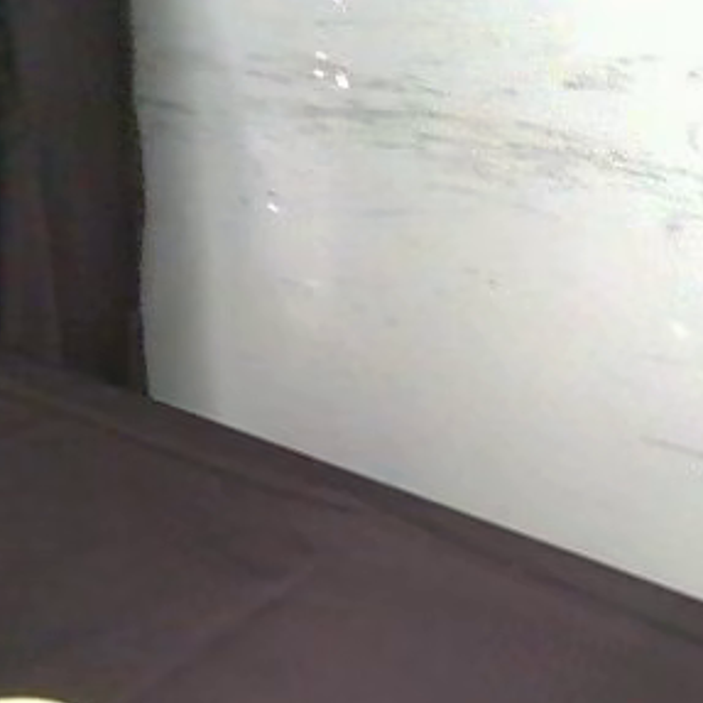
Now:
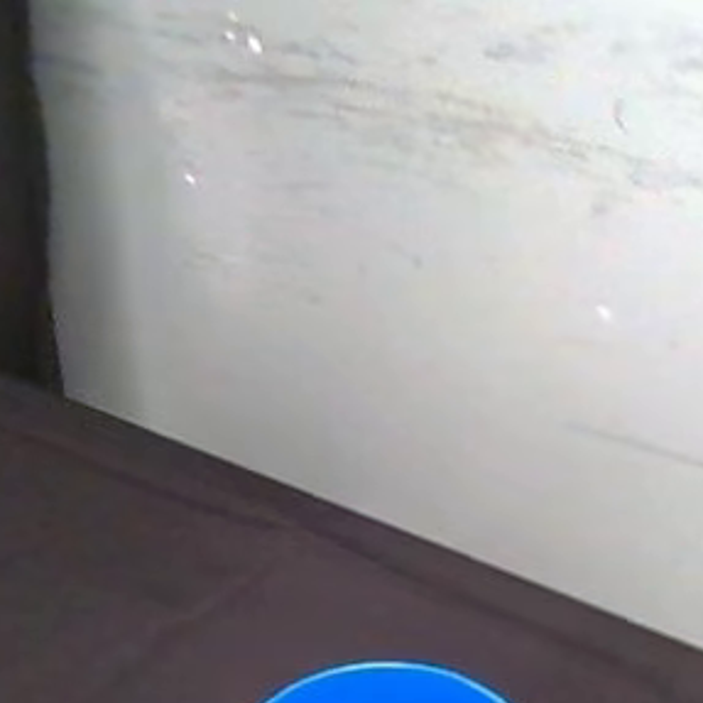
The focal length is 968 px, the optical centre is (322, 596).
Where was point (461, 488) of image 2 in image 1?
[531, 503]
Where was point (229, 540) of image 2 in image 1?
[318, 524]
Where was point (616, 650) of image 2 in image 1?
[696, 627]
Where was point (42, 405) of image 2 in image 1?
[135, 406]
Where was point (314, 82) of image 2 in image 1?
[398, 114]
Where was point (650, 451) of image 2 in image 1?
out of view
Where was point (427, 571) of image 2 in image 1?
[509, 555]
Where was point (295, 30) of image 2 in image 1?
[381, 66]
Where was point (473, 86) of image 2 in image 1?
[552, 115]
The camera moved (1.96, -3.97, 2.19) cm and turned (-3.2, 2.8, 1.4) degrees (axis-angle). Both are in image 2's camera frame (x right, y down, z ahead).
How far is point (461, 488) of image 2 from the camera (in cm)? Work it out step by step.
Same point in image 1: (531, 503)
Lens distortion: small
Corrected for the turn = (531, 503) rotated by (3.2, -2.8, -1.4) degrees = (480, 445)
Parallax in y = 445 − 488 = -43 px
Pixels from centre = 445 − 596 = -151 px
Depth = (focal length × move down − pixels from centre × move ahead) / parallax = (968 × (-3.97) − (-151) × 2.19) / (-43) = (-3842.96 − (-330.69)) / (-43) = -3512.27 / (-43) = 81.7 cm
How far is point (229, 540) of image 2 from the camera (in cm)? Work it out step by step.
Same point in image 1: (318, 524)
Lens distortion: small
Corrected for the turn = (318, 524) rotated by (3.2, -2.8, -1.4) degrees = (268, 470)
Parallax in y = 470 − 540 = -70 px
Pixels from centre = 470 − 596 = -126 px
Depth = (focal length × move down − pixels from centre × move ahead) / parallax = (968 × (-3.97) − (-126) × 2.19) / (-70) = (-3842.96 − (-275.94)) / (-70) = -3567.02 / (-70) = 51.0 cm
